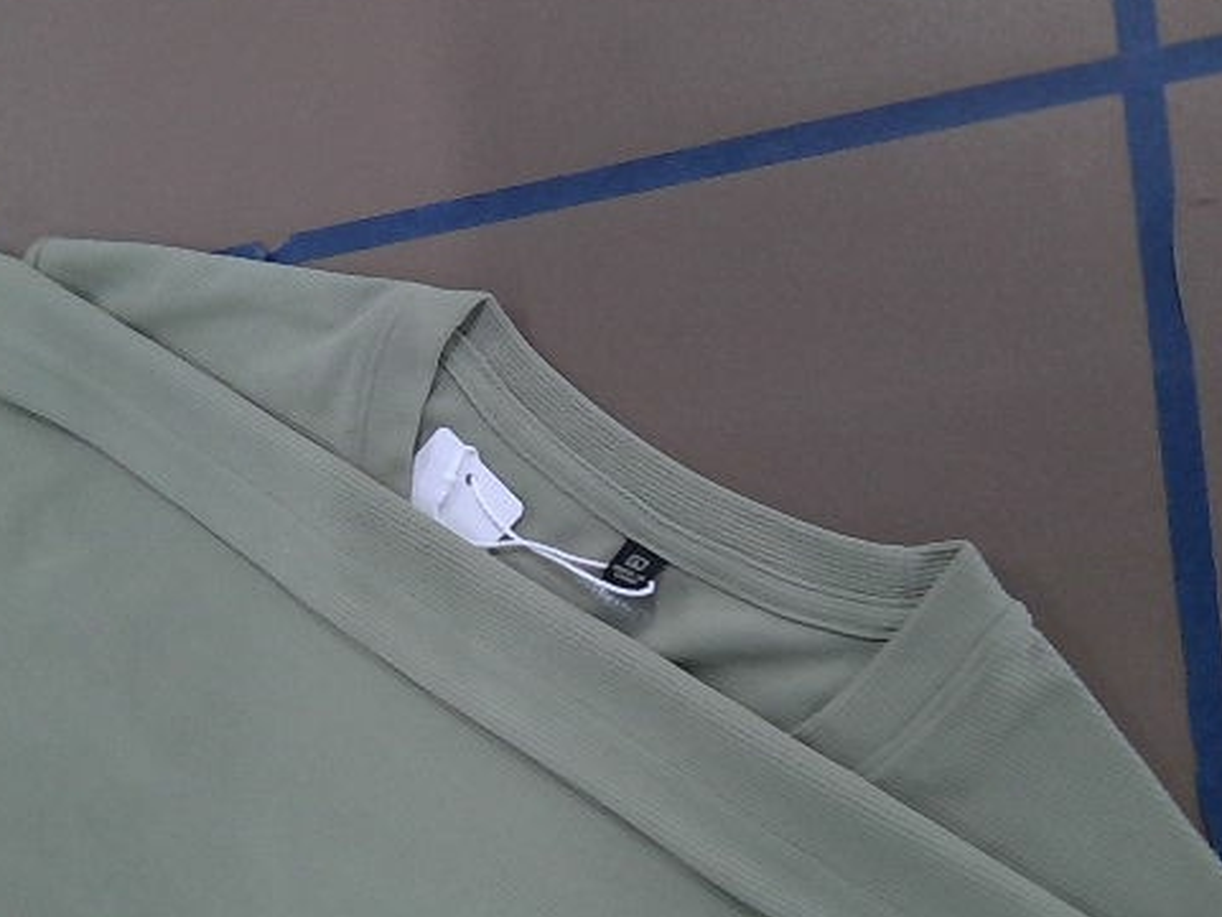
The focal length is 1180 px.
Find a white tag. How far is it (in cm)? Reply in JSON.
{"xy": [444, 459], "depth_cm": 36.4}
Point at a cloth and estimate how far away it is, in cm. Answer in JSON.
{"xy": [248, 836], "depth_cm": 38.0}
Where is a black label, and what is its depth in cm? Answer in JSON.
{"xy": [632, 566], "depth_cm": 34.5}
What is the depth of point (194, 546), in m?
0.390
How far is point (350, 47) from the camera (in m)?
0.379
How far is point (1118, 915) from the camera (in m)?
0.305
